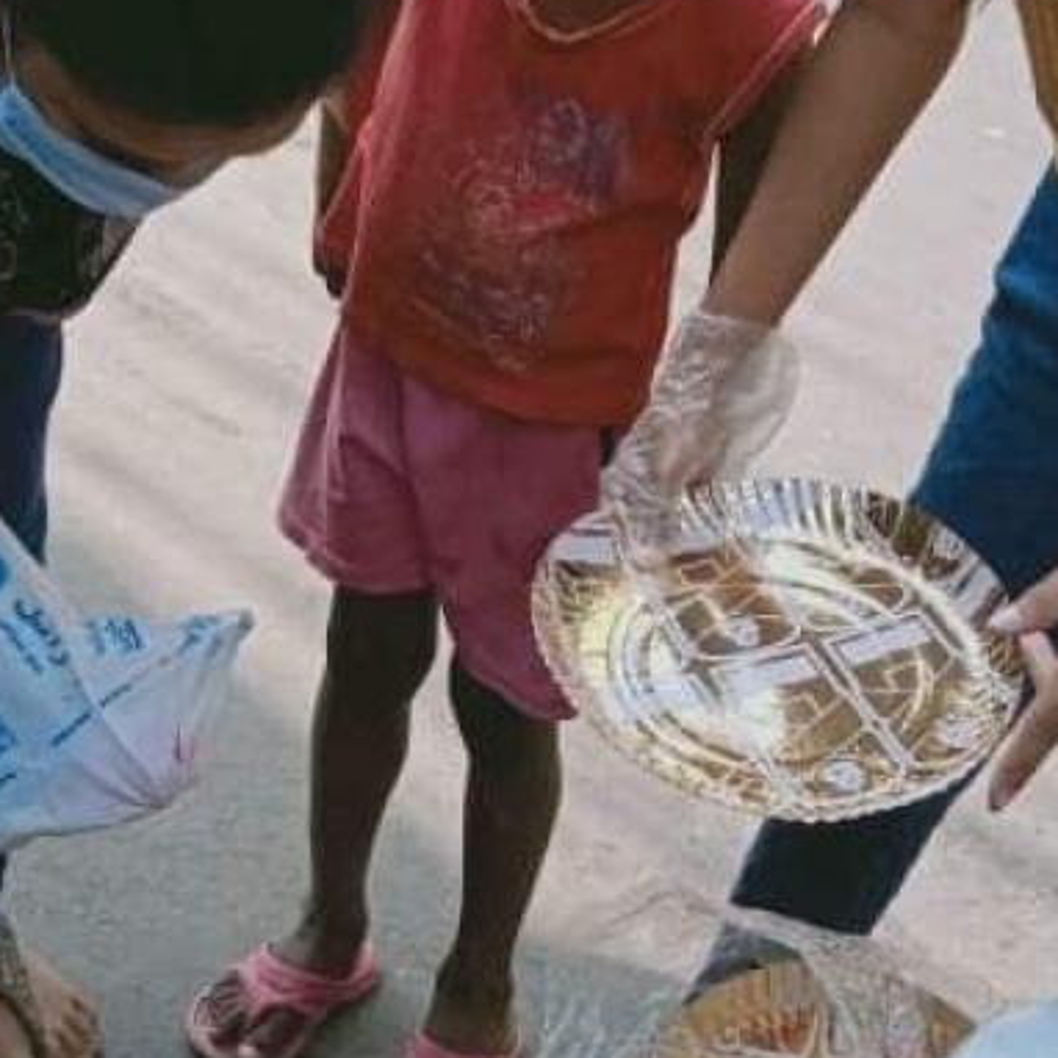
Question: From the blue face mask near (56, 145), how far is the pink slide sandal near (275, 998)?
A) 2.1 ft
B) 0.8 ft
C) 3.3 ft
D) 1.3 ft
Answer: C)

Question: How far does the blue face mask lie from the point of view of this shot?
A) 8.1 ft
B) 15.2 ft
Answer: A)

